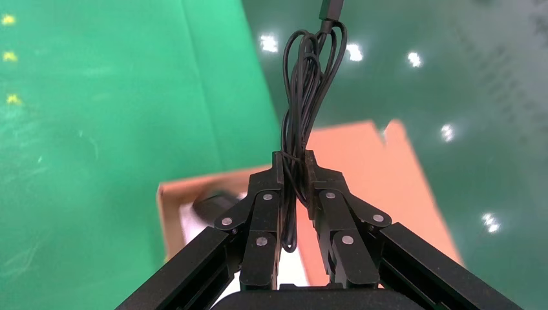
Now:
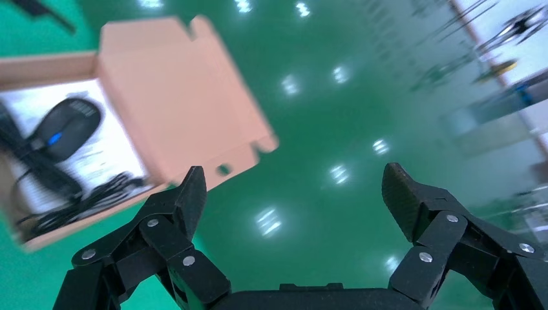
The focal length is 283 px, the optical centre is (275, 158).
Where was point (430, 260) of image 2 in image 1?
on the gripper
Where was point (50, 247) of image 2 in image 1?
out of view
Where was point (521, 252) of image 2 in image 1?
on the gripper
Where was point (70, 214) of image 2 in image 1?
out of view
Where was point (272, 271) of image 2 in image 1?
out of view
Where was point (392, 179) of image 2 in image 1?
on the gripper
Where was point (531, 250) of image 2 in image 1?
on the gripper
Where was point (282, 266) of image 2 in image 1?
out of view
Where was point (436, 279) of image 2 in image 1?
on the gripper
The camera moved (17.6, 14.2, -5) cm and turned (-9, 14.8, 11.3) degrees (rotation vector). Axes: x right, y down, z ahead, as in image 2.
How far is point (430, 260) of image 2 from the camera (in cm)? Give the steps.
Same point in image 1: it moves with the camera, so can't triangulate
Depth ≈ 7.8 cm
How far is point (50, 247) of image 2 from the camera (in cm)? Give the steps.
Same point in image 1: out of view, so can't triangulate
Depth ≈ 34.8 cm
